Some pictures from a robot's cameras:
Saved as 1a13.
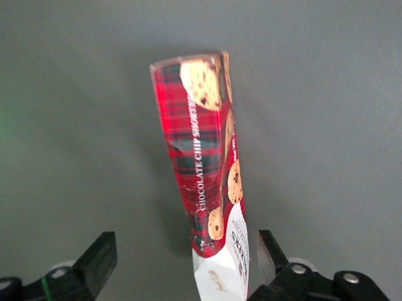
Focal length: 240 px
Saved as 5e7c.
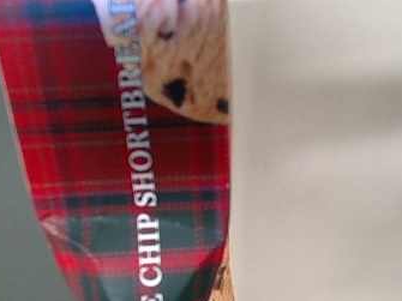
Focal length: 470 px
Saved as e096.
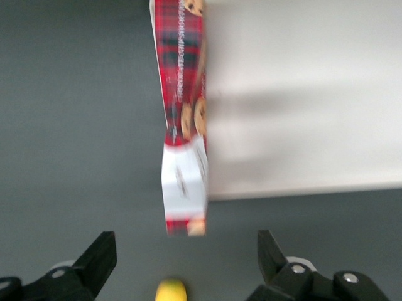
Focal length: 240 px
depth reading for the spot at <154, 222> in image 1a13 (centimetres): 29.5
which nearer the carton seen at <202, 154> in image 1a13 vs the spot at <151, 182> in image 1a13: carton seen at <202, 154> in image 1a13
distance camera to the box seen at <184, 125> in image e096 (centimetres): 21.1
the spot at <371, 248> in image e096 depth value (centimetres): 36.3
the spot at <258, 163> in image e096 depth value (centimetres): 32.1
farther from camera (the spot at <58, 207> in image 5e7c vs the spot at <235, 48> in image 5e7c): spot at <235, 48> in image 5e7c
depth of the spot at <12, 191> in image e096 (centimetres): 35.4
